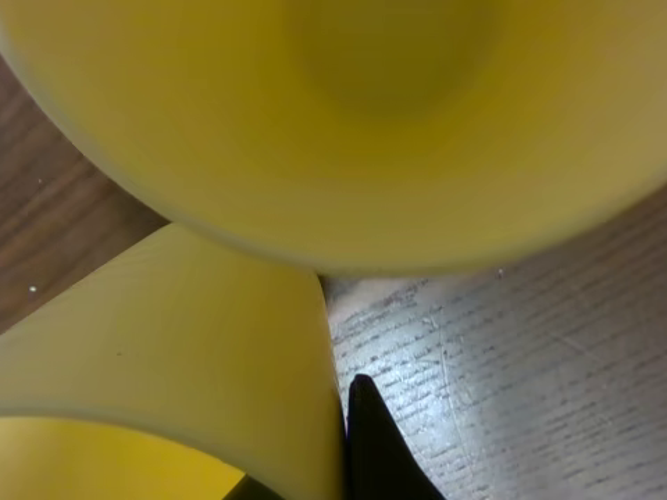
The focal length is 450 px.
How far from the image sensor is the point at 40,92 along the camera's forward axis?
41 mm

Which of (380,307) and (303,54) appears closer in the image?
(303,54)

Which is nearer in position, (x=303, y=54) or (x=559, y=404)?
(x=303, y=54)

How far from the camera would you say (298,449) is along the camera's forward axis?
62 mm

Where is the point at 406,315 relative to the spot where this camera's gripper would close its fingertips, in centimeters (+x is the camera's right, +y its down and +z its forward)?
(2.1, -1.5, 3.8)

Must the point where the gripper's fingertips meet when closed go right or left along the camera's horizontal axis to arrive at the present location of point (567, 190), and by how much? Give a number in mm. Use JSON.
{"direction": "right", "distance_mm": 23}

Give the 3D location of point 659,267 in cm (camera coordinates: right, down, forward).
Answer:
(8.7, 0.5, 11.9)

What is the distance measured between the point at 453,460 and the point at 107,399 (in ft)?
0.403

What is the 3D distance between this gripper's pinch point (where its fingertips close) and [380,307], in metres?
0.044

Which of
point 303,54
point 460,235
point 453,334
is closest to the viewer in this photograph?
point 460,235

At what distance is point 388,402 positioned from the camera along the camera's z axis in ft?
0.466

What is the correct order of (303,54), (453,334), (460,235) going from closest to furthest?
(460,235) → (303,54) → (453,334)

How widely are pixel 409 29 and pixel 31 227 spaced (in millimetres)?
126

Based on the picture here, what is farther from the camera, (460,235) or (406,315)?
(406,315)

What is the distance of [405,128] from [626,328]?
8.4 centimetres

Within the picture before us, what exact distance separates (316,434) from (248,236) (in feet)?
0.126

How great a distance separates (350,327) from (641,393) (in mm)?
87

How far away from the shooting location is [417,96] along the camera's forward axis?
112 mm

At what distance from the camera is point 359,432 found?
0.068 metres

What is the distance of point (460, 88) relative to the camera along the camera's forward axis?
109 millimetres

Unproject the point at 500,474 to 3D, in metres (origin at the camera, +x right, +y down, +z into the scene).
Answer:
(0.054, 0.072, 0.144)

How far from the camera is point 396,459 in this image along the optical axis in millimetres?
61

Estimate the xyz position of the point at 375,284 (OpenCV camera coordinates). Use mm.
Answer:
(12, 10, 131)

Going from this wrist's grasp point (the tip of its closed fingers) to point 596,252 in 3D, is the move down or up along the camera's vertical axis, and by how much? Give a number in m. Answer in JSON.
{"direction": "up", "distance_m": 0.034}

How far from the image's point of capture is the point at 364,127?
112 mm

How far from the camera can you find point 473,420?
0.140 meters
